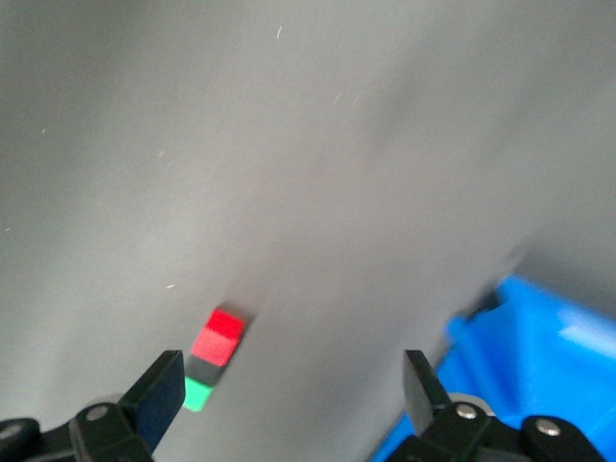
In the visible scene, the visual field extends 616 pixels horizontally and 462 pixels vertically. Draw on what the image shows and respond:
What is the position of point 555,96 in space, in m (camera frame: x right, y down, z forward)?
(0.204, -0.113, 0.307)

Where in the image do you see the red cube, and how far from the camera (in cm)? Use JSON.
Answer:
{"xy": [219, 337], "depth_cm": 36.2}

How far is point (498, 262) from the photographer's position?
357mm

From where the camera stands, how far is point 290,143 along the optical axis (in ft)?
1.073

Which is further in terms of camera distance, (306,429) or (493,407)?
(306,429)

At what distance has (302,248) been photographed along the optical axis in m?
0.360

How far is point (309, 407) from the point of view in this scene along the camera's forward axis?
0.425 m

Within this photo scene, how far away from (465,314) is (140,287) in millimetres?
333

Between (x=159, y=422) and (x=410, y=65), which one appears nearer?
(x=159, y=422)

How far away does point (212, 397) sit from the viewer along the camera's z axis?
424 millimetres

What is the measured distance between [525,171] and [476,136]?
56mm

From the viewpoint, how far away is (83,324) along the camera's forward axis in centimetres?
39.8

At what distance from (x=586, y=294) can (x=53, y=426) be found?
0.617 m

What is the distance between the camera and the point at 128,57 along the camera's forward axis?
30.8 centimetres

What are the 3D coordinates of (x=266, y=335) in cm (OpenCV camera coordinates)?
(-4.7, 10.9, 39.5)

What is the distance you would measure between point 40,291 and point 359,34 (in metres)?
0.400

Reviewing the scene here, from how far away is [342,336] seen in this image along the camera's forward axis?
392 mm

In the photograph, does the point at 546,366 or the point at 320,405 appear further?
the point at 320,405
